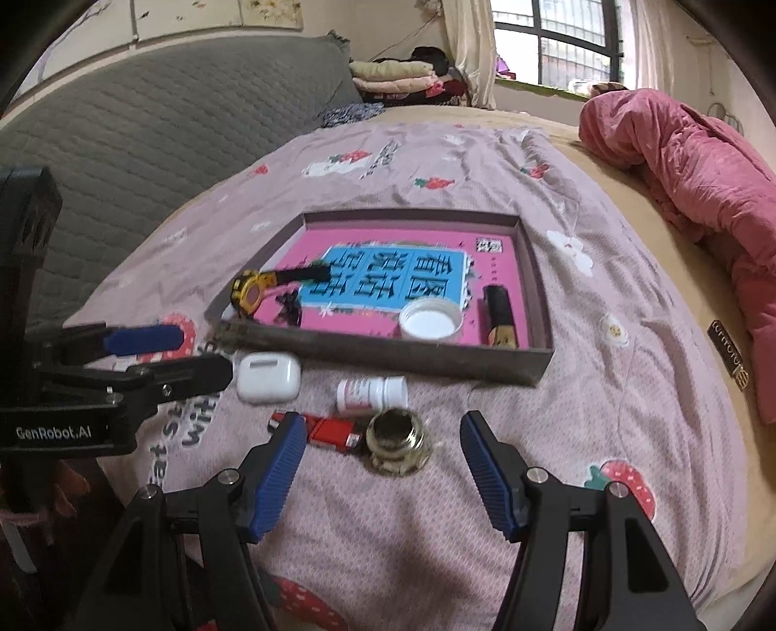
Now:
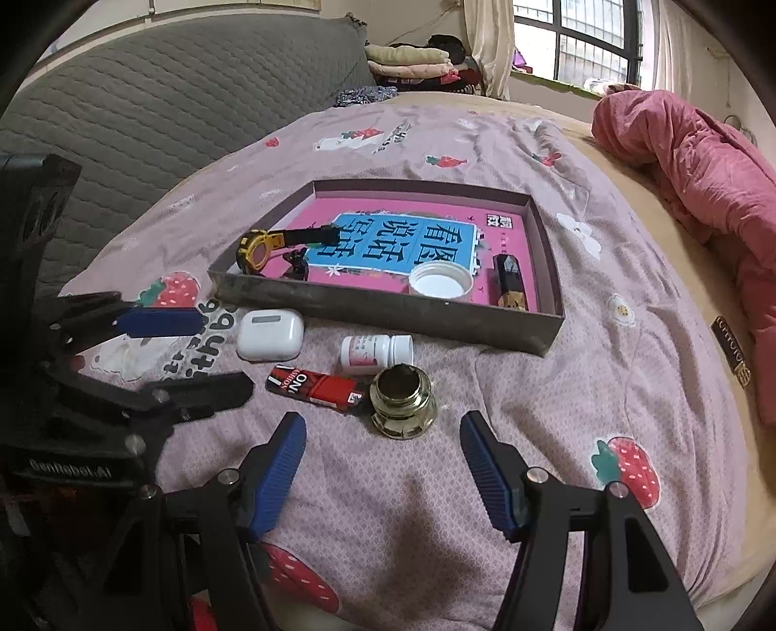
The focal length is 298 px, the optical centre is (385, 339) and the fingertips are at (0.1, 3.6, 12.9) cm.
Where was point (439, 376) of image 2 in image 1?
[433, 414]
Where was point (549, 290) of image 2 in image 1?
[539, 318]
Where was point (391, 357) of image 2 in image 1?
[385, 400]
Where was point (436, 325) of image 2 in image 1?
[428, 364]
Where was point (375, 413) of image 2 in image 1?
[372, 455]
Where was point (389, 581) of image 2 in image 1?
[393, 607]
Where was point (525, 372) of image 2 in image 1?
[517, 406]
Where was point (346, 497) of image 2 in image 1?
[349, 534]
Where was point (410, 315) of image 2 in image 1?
[402, 356]
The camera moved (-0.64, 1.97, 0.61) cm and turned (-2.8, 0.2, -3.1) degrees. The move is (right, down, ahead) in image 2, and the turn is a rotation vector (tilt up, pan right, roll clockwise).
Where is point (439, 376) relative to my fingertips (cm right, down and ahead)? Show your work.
In image 1: (433, 414)
Lens distortion: too large to triangulate
Estimated depth ≈ 20.1 cm
Right of the camera ≈ 3.8 cm
Down from the camera ≈ 2.5 cm
From the fingertips = (right, down, depth) − fingertips = (3.8, 2.5, 20.1) − (0.1, 3.6, 12.9) = (3.7, -1.1, 7.2) cm
Between the fingers? no
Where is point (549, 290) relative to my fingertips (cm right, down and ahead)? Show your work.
In image 1: (539, 318)
Lens distortion: too large to triangulate
Estimated depth ≈ 21.1 cm
Right of the camera ≈ 13.2 cm
Down from the camera ≈ -4.0 cm
From the fingertips = (right, down, depth) − fingertips = (13.2, -4.0, 21.1) − (0.1, 3.6, 12.9) = (13.1, -7.6, 8.2) cm
Between the fingers? no
